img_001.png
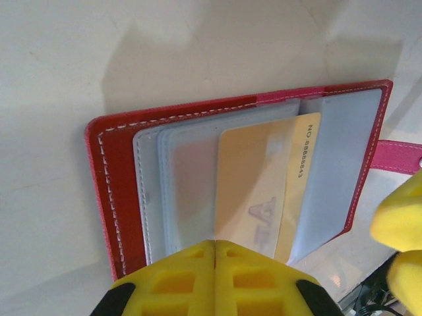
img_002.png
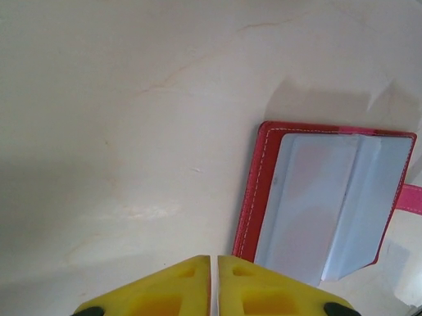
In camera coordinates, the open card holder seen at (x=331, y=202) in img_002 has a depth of 18 cm.
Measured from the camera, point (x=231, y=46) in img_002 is 12 cm away.
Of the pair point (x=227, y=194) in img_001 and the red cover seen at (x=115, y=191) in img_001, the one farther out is point (x=227, y=194) in img_001.
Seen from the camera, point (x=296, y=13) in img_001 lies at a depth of 9 cm.
